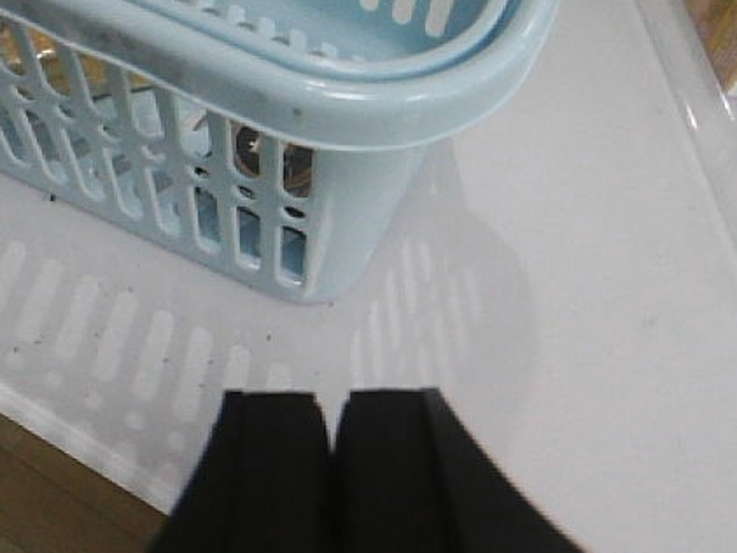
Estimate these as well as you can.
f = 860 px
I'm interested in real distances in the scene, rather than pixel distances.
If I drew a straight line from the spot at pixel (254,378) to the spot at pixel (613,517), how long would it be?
Roughly 15.8 cm
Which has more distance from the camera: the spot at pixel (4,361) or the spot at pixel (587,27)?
The spot at pixel (587,27)
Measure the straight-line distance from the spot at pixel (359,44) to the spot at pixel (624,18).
Roughly 16.6 cm
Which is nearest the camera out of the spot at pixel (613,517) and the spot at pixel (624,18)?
The spot at pixel (613,517)
